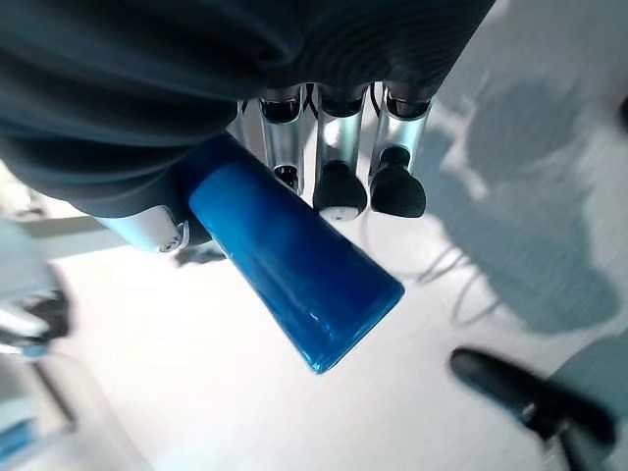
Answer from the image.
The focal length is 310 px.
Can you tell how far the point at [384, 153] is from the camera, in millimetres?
138
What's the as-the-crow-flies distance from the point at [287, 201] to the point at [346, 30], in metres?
0.046
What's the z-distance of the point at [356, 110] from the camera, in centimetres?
12.1
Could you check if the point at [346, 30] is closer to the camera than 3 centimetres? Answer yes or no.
no
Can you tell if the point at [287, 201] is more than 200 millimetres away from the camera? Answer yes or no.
no
